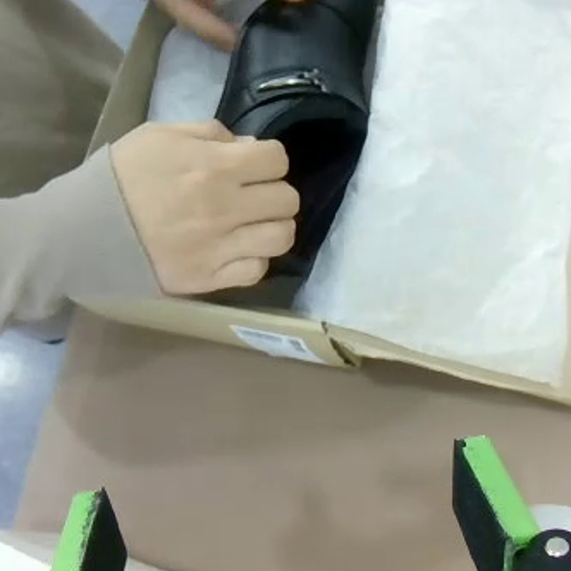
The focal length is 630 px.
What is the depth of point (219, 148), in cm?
32.9
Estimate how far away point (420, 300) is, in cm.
36.3
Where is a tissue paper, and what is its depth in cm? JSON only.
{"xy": [442, 260], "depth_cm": 37.2}
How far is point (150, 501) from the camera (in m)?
0.477
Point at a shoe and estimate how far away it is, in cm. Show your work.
Pixel: (293, 90)
Edge pixels: (217, 114), (366, 127)
Size in pixels = √((366 - 217)² + (127 - 114)²) = 150 px
True size ≈ 9.5 cm
Depth = focal length × true size / size in pixels = 630 × 9.5 / 150 = 39.9 cm
